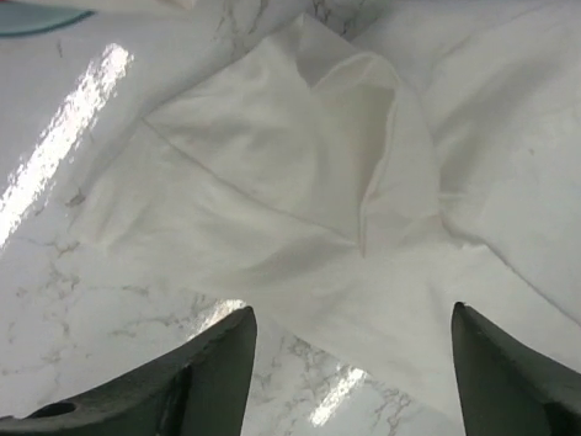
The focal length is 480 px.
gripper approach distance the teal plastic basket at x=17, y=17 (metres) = 0.11
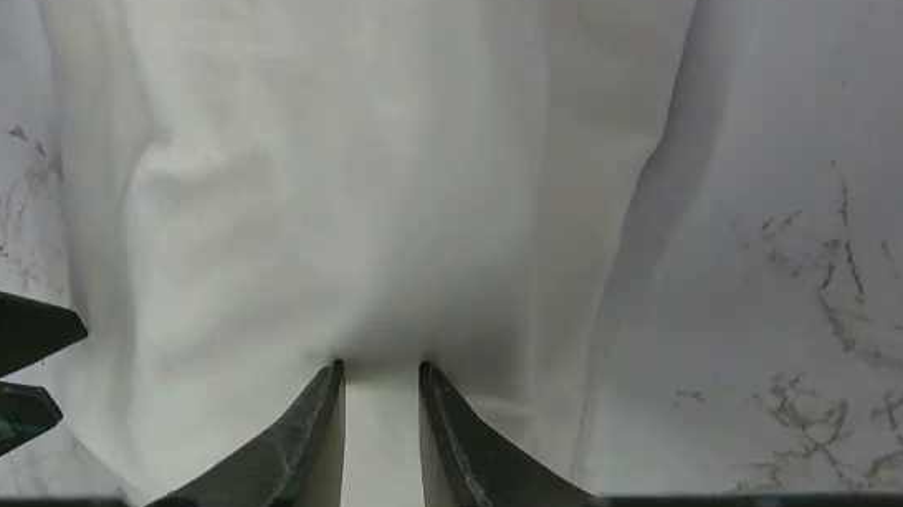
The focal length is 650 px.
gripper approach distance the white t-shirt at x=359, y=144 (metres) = 0.05
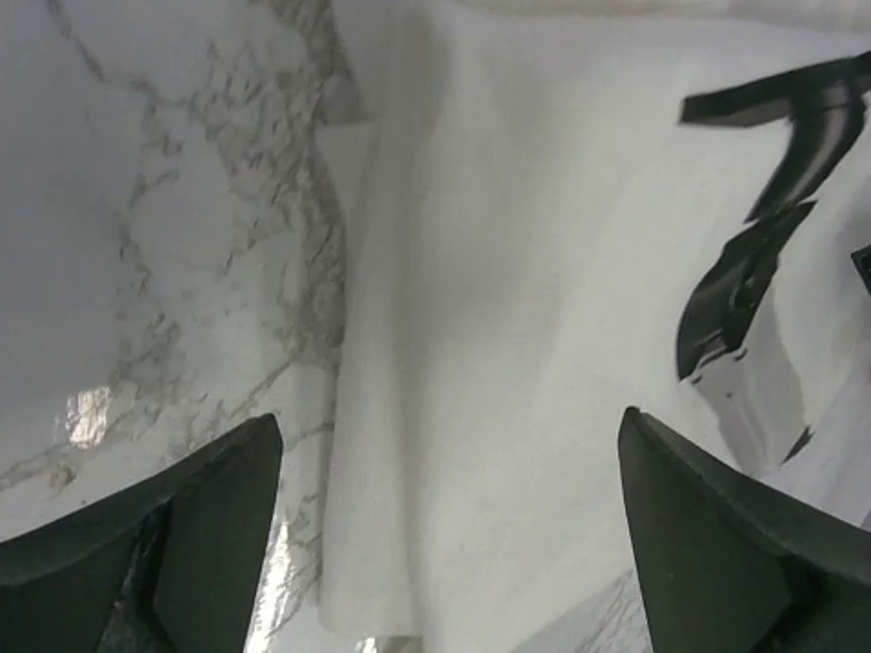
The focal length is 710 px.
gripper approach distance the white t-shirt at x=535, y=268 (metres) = 0.04
